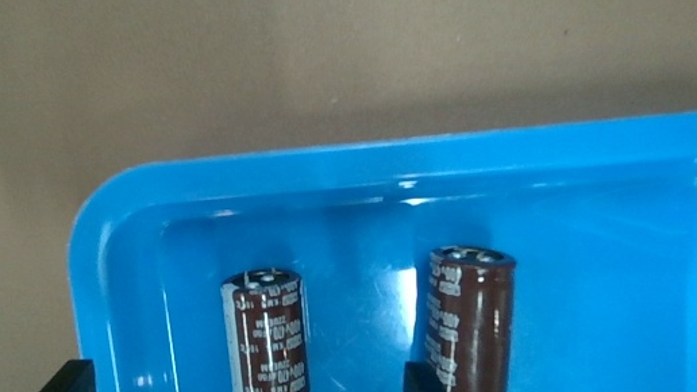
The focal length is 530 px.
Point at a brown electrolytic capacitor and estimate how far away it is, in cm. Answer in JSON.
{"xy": [469, 329], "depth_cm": 18.0}
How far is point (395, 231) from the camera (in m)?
0.205
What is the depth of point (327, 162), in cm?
17.3
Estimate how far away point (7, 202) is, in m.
0.216
